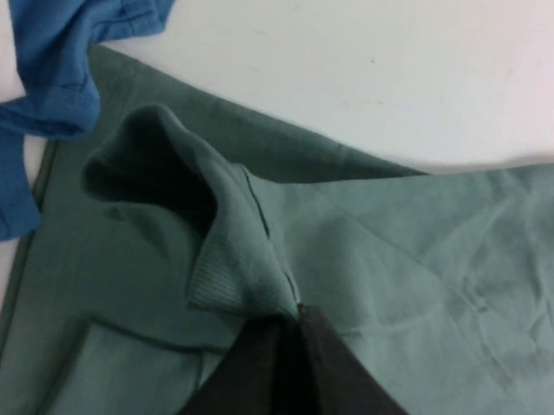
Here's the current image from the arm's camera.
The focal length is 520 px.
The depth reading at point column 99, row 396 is 21.3 cm.
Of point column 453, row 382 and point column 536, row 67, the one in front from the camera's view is point column 453, row 382.
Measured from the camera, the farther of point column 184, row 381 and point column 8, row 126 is point column 184, row 381.
